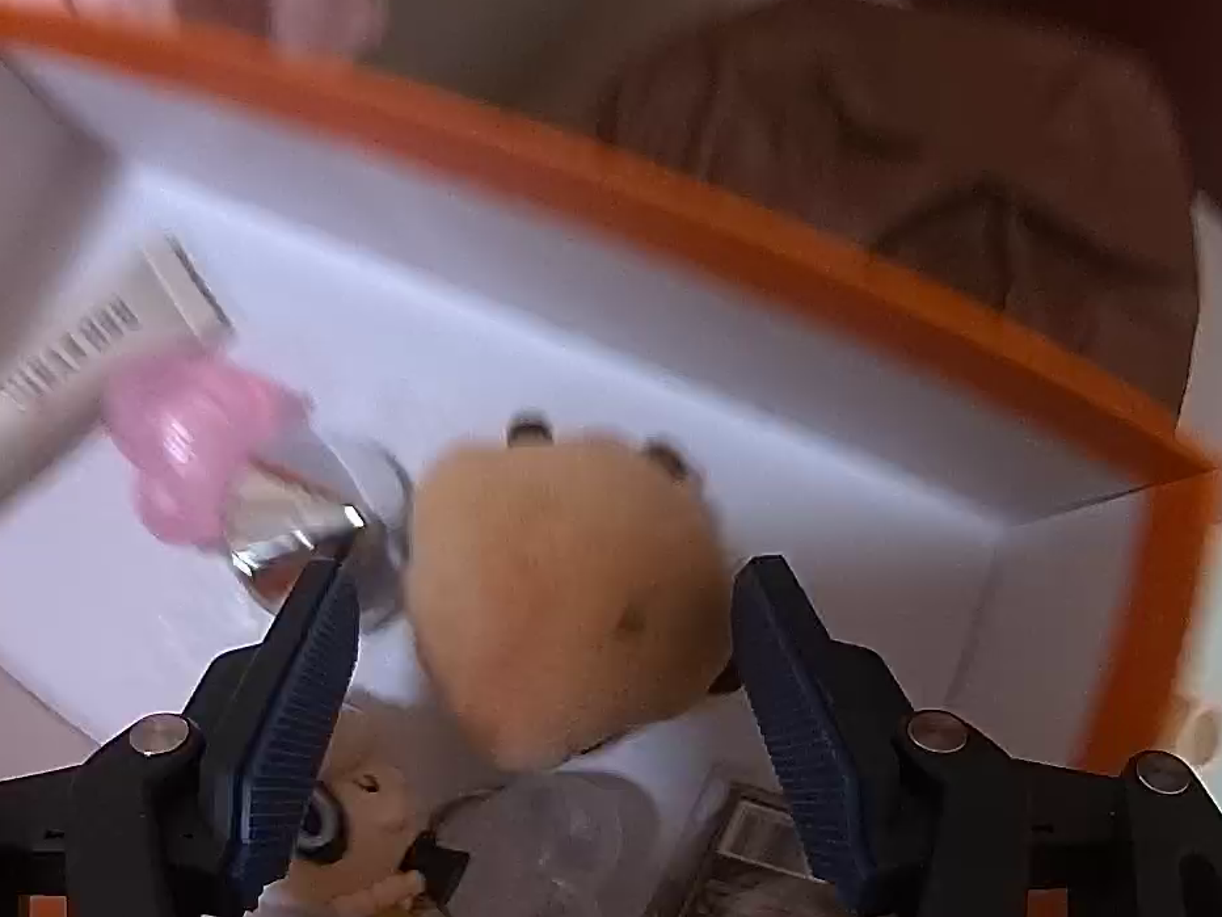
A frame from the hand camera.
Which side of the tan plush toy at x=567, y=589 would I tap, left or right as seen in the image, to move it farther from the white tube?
left
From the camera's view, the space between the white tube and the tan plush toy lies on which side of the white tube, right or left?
right
